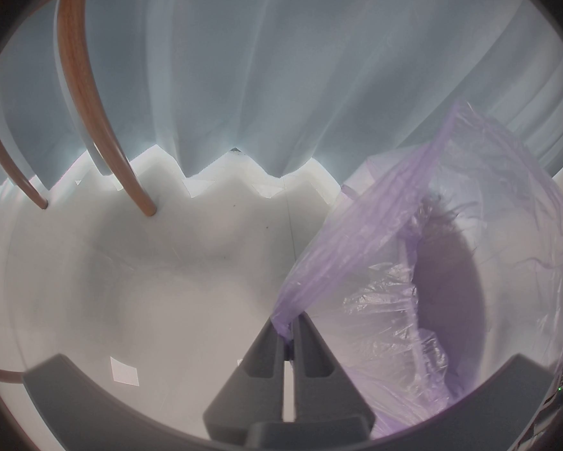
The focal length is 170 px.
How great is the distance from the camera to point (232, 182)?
1.201ft

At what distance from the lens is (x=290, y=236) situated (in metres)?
0.349

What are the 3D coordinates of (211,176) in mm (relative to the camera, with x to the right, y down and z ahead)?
(-160, -112, 357)

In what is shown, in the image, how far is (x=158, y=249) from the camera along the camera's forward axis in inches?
9.97

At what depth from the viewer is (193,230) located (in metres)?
0.290

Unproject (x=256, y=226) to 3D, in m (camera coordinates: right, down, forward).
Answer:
(-0.050, 0.003, 0.336)

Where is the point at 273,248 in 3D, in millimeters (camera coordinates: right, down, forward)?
(-17, 45, 326)

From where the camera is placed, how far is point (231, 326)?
0.772 ft

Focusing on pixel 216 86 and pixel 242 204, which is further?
pixel 242 204

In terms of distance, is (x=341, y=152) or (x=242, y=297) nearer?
(x=242, y=297)

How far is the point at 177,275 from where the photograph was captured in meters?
0.246

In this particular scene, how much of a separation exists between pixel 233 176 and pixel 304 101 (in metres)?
0.232

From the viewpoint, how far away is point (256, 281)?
28.5 centimetres

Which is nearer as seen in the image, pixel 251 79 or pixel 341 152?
pixel 251 79

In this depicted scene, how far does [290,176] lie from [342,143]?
156mm

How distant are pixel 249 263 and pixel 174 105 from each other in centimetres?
28.5

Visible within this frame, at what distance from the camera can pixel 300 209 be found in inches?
15.40

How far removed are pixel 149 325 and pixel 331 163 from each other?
20.00 inches

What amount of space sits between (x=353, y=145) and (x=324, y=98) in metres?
0.169

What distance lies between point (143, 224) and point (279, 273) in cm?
28.0

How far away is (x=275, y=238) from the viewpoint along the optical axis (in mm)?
337
